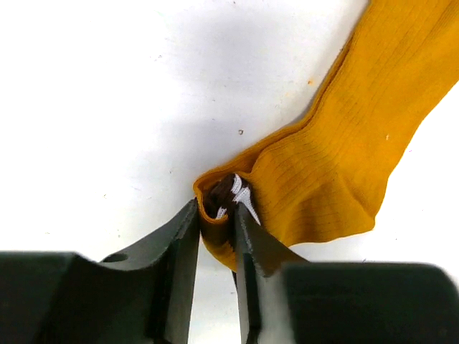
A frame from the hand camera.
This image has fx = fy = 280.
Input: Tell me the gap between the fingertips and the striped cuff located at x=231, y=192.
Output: 1.1 centimetres
